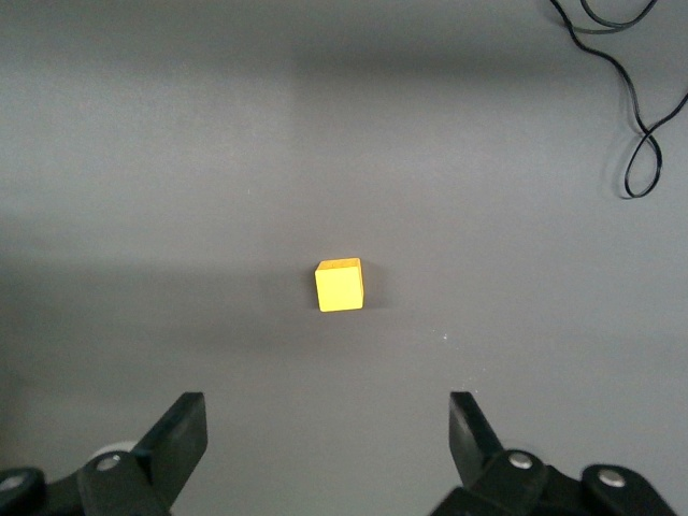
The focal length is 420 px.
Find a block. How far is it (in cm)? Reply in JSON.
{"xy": [338, 276], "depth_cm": 48.0}
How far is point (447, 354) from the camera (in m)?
0.545
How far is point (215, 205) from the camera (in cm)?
52.4
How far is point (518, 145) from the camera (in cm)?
48.8
